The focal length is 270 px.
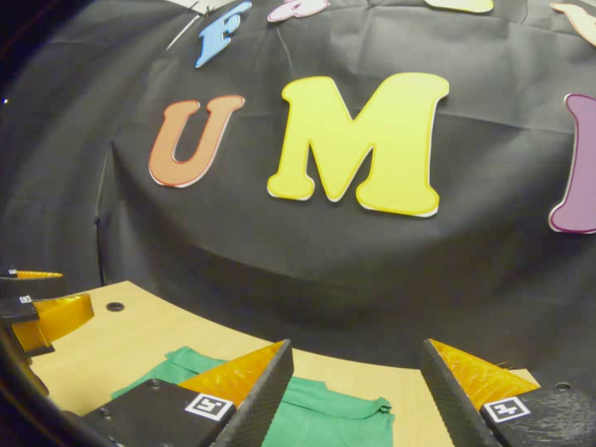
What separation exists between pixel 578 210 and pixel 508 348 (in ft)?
1.157

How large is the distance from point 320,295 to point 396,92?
48.8 cm

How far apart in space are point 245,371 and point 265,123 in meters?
0.587

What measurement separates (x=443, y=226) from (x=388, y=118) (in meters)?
0.249

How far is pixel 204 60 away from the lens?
71.6cm

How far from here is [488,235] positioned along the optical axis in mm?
356

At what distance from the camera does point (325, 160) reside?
498mm

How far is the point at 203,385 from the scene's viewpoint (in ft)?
0.297

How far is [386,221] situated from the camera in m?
0.442

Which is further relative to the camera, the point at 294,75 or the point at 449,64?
the point at 294,75

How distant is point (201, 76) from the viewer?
2.304 feet

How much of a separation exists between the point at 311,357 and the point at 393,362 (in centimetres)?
18.2

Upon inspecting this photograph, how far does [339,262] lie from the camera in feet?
1.593

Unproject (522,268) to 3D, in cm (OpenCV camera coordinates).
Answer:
(39.1, 9.2, 33.1)

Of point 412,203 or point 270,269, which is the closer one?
point 412,203

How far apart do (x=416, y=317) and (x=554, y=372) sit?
39.2 cm

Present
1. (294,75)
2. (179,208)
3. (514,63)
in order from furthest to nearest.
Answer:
(179,208)
(294,75)
(514,63)

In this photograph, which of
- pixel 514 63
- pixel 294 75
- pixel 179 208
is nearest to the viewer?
pixel 514 63

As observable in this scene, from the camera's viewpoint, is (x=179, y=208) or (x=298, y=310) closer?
(x=298, y=310)

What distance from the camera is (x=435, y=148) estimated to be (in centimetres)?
39.2

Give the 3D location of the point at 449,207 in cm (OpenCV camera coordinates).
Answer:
(25.1, -3.2, 38.4)

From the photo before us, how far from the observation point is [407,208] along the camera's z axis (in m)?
0.420

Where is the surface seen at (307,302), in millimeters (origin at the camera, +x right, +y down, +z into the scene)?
(14, 188, 532)
